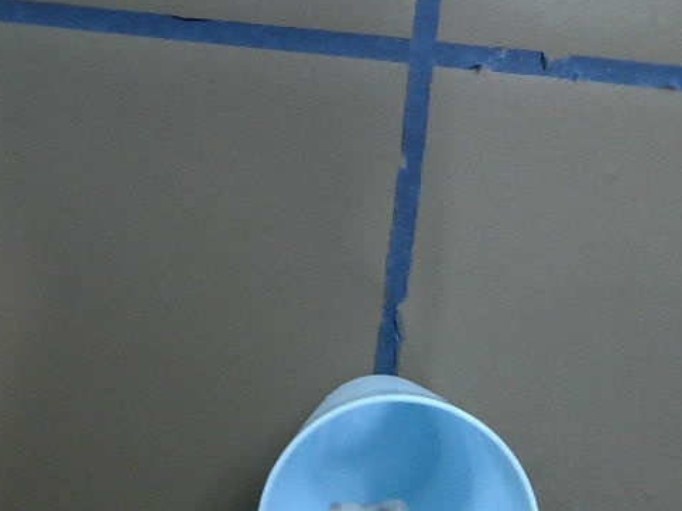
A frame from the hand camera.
The photo places the surface at (473, 370) at a depth of 26 cm.
The distance from the camera to the surface at (647, 274) is 26 cm.
From the lens, the surface at (170, 407) is about 26 cm away.
